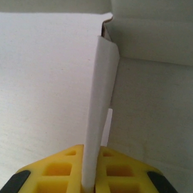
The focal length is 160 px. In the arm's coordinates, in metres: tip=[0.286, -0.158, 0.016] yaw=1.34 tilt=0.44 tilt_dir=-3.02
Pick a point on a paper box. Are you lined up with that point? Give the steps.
Paper box: pixel (101, 101)
Spot straight below the gripper: (91, 154)
Error right in the picture ≈ 0.009 m
Error up in the picture ≈ 0.033 m
Picture right, in the arm's axes = (cos(yaw), sin(yaw)) = (cos(1.34), sin(1.34)) = (0.229, 0.973)
Picture up, in the arm's axes = (-sin(yaw), cos(yaw)) = (-0.973, 0.229)
Move = error right × picture right + error up × picture up = 0.009 × (0.229, 0.973) + 0.033 × (-0.973, 0.229) = (-0.030, 0.016) m
New position = tip + move = (0.286, -0.158) + (-0.030, 0.016) = (0.256, -0.142) m
Length of the move = √((-0.030)² + 0.016²) = 0.034 m
Lined up (within 0.02 m)? 0.034 ≥ 0.02, so no
